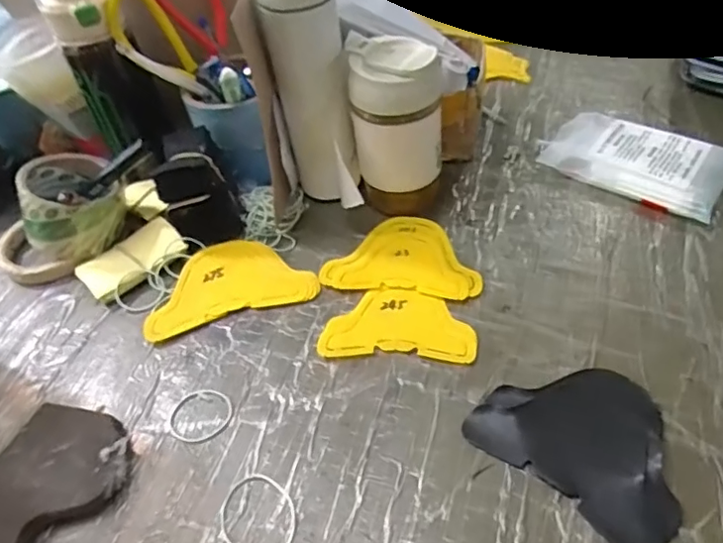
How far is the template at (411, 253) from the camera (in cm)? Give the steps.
Edge pixels: (319, 270), (483, 287)
Physical size ≈ 15.8 cm
Apparent size = √((483 - 319)² + (287 - 270)²) = 165 px
Focal length ≈ 550 px
Distance from the camera = focal length · physical size / apparent size = 550 · 15.8 / 165 = 52.7 cm
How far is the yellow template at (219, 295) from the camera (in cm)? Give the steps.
Edge pixels: (142, 326), (318, 277)
Physical size ≈ 17.0 cm
Apparent size = √((318 - 142)² + (326 - 277)²) = 183 px
Distance from the camera = focal length · physical size / apparent size = 550 · 17.0 / 183 = 51.1 cm
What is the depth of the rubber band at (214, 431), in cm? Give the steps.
Edge pixels: (168, 417), (233, 417)
Physical size ≈ 5.0 cm
Apparent size = 233 - 168 = 65 px
Distance from the camera = focal length · physical size / apparent size = 550 · 5.0 / 65 = 42.3 cm
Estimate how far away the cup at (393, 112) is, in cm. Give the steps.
Edge pixels: (393, 35), (393, 215)
Physical size ≈ 17.2 cm
Apparent size = 215 - 35 = 180 px
Distance from the camera = focal length · physical size / apparent size = 550 · 17.2 / 180 = 52.6 cm
